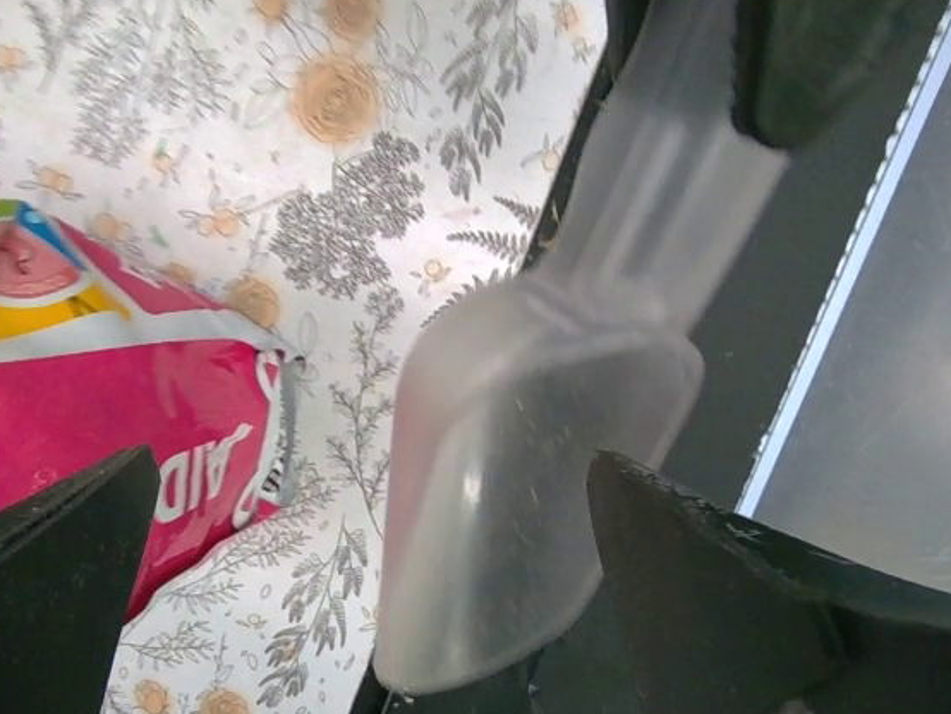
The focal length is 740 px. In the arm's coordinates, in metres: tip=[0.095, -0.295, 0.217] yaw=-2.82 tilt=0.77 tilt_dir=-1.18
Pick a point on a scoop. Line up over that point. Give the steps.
Scoop: at (524, 448)
Spot straight below the gripper: (403, 362)
Gap right in the image ≈ 0.029 m
Gap up in the image ≈ 0.006 m, after correcting for the viewing angle (in raw pixels, the point is below the landing spot)
Image right, in the arm's axes = (cos(yaw), sin(yaw)) = (cos(-2.82), sin(-2.82)) = (-0.949, -0.316)
Image up, in the arm's axes = (-sin(yaw), cos(yaw)) = (0.316, -0.949)
Move = gap right * image right + gap up * image up = 0.029 * (-0.949, -0.316) + 0.006 * (0.316, -0.949) = (-0.026, -0.015) m
Goal = tip + move = (0.095, -0.295) + (-0.026, -0.015) = (0.069, -0.310) m
Length of the move = sqrt((-0.026)^2 + (-0.015)^2) = 0.030 m
Lined up before moving (within 0.02 m)? 0.030 >= 0.02, so no
